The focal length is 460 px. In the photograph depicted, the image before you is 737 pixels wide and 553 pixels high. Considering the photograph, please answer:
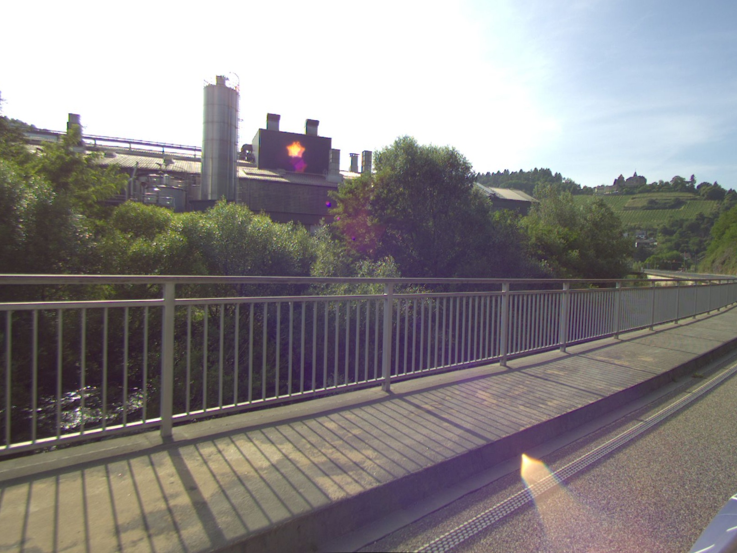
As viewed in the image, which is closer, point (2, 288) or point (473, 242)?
point (2, 288)

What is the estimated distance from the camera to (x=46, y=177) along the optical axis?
66.0 feet

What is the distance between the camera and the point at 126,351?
22.3 m

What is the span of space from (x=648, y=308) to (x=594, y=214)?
204 feet

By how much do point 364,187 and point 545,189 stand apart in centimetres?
3991

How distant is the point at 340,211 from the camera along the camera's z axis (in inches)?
1382

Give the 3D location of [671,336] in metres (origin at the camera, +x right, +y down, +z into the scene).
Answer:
(6.47, 1.23, 9.60)

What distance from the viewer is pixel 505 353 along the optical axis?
26959 mm

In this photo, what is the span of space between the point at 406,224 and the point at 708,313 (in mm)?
20054

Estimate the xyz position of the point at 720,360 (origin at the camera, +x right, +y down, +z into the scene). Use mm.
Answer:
(6481, 1484, 8281)

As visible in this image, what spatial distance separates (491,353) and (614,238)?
5260 centimetres

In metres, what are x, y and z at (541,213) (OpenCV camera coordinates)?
(25.66, -8.95, 66.83)

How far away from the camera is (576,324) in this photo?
784 centimetres

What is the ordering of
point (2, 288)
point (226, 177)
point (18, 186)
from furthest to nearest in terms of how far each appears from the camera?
point (226, 177)
point (18, 186)
point (2, 288)

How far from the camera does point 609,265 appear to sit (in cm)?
6326

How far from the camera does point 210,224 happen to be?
2188cm

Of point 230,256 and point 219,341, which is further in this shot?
point 230,256

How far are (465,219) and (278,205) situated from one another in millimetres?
39189

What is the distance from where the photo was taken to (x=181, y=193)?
5242 cm

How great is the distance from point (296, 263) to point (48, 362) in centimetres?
1236

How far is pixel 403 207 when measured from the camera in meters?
34.1

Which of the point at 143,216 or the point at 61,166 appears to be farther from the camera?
the point at 143,216

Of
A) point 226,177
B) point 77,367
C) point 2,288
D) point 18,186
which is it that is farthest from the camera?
point 226,177
